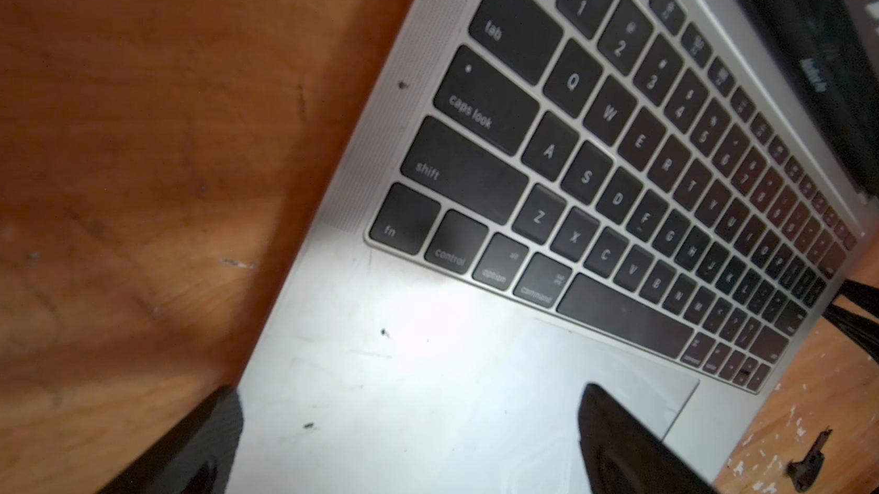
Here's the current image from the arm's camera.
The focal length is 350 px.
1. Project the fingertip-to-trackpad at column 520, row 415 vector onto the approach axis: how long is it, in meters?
0.030 m
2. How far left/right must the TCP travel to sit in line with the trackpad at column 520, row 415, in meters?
right 0.048 m
